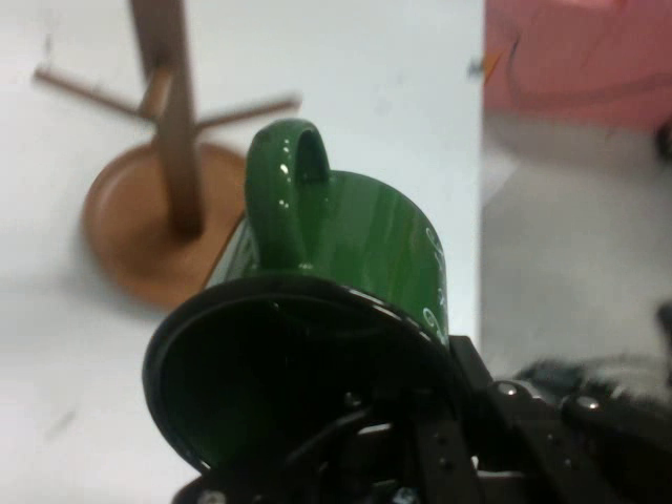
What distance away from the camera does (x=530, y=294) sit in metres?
1.149

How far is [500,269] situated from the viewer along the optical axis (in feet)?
3.809

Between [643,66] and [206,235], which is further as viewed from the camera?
[643,66]

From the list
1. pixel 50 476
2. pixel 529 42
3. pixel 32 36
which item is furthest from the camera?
pixel 529 42

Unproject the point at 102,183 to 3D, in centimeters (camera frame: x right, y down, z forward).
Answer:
(-17.2, -5.0, 47.0)

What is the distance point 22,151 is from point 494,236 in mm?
877

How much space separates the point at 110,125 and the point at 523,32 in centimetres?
78.9

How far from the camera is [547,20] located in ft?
3.422

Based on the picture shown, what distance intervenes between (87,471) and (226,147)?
0.825 feet

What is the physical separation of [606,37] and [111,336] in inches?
37.83

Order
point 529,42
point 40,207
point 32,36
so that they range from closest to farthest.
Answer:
point 40,207 < point 32,36 < point 529,42

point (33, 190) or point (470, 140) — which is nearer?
point (33, 190)

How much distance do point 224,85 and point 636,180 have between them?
998 millimetres

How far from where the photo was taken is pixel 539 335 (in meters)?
1.123

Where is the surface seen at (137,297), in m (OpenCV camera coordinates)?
(-0.139, 0.032, 0.446)

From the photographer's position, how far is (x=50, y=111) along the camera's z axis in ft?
1.651

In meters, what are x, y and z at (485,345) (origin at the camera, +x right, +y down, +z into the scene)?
(0.258, 0.164, 1.103)

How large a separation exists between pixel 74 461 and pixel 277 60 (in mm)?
363

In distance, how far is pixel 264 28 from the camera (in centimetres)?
58.2

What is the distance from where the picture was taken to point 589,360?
1120mm

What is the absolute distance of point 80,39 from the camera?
546mm

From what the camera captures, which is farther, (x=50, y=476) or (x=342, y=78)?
(x=342, y=78)

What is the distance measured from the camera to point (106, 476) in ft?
1.329
